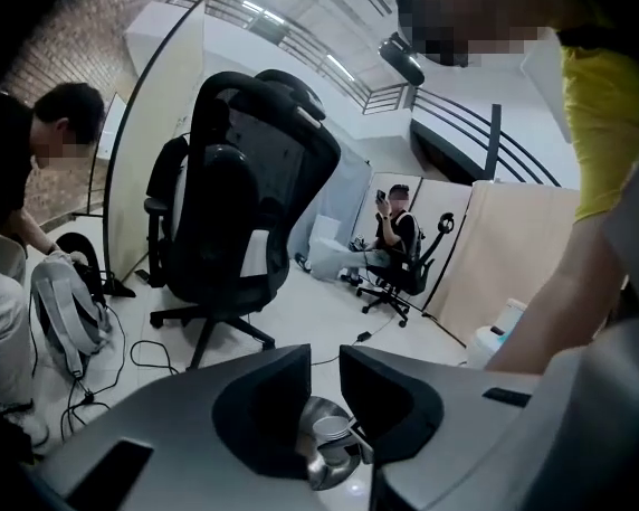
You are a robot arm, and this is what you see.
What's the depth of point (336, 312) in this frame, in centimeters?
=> 139
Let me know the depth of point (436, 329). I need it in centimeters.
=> 151
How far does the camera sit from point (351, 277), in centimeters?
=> 213
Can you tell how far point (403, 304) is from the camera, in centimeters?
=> 169
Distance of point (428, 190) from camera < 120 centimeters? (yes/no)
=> No.
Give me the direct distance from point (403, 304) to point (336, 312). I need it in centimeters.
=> 84
